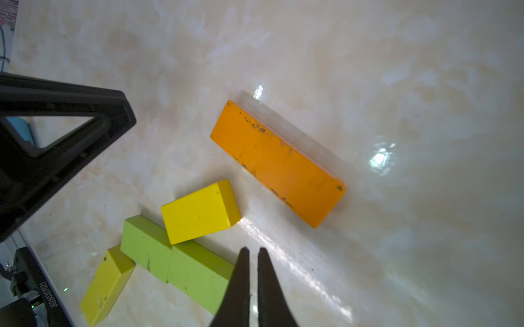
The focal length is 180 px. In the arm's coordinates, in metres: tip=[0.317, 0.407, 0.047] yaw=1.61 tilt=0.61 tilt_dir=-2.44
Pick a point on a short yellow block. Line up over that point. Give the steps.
Short yellow block: at (204, 212)
Where the gripper would land: (277, 237)
Error right in the image ≈ -0.049 m
Error up in the image ≈ 0.014 m
Image right, in the arm's axes = (cos(yaw), sin(yaw)) = (cos(1.61), sin(1.61)) = (-0.039, 0.999)
Image up, in the arm's axes = (-sin(yaw), cos(yaw)) = (-0.999, -0.039)
Move = error right × image right + error up × image up = -0.049 × (-0.039, 0.999) + 0.014 × (-0.999, -0.039) = (-0.012, -0.049) m
Goal = tip + move = (0.317, 0.407) + (-0.012, -0.049) = (0.305, 0.358) m
Length of the move = √((-0.012)² + (-0.049)²) = 0.050 m
Already lined up (within 0.02 m)? 0.050 ≥ 0.02, so no
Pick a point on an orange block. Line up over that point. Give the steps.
Orange block: at (310, 191)
Where the gripper would land: (277, 237)
Error right in the image ≈ 0.023 m
Error up in the image ≈ 0.034 m
Image right, in the arm's axes = (cos(yaw), sin(yaw)) = (cos(1.61), sin(1.61)) = (-0.039, 0.999)
Image up, in the arm's axes = (-sin(yaw), cos(yaw)) = (-0.999, -0.039)
Move = error right × image right + error up × image up = 0.023 × (-0.039, 0.999) + 0.034 × (-0.999, -0.039) = (-0.035, 0.022) m
Goal = tip + move = (0.317, 0.407) + (-0.035, 0.022) = (0.282, 0.429) m
Length of the move = √((-0.035)² + 0.022²) = 0.041 m
Already lined up (within 0.02 m)? 0.041 ≥ 0.02, so no
